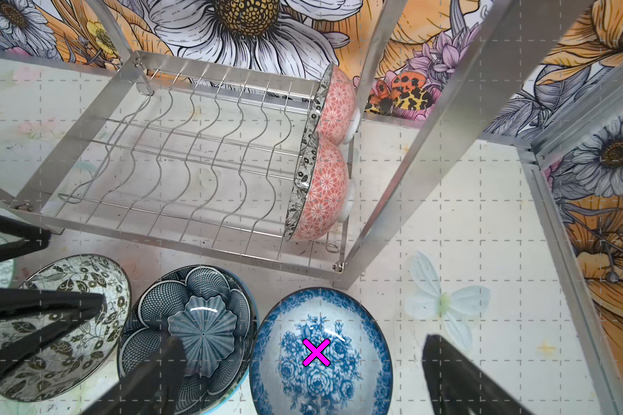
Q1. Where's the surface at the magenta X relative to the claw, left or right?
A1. Right

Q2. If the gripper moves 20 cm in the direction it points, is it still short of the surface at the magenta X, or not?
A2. No

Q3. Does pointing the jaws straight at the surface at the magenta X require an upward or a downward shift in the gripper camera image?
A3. Down

